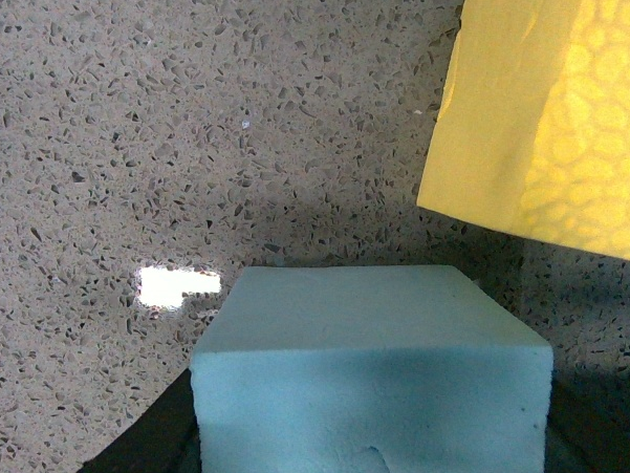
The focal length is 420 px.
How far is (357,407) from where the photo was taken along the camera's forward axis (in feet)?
0.22

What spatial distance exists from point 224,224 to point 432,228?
57 mm

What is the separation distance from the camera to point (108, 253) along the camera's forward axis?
11.7 centimetres

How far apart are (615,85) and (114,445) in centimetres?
8.2

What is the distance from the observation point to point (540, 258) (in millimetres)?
114

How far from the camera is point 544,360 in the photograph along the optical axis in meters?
0.07

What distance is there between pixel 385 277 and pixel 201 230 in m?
0.05

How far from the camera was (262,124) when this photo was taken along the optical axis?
111 mm

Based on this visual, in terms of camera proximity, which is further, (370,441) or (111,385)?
(111,385)

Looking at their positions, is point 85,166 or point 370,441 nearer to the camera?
point 370,441

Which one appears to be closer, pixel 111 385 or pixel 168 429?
pixel 168 429

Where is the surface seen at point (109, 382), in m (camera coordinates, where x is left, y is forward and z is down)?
(0.061, 0.123, 0.043)

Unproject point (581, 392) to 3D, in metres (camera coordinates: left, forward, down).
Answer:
(-0.076, 0.119, 0.045)

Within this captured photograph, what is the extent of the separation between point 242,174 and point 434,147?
51 millimetres

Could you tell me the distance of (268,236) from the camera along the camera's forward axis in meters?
0.12

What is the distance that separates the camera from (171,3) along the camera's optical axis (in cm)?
10.8

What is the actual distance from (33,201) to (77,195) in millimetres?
13

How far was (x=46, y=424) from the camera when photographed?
12.5cm

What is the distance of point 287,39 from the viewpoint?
108mm

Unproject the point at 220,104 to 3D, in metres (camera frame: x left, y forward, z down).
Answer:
(0.025, 0.111, -0.035)

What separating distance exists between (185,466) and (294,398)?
0.02 m
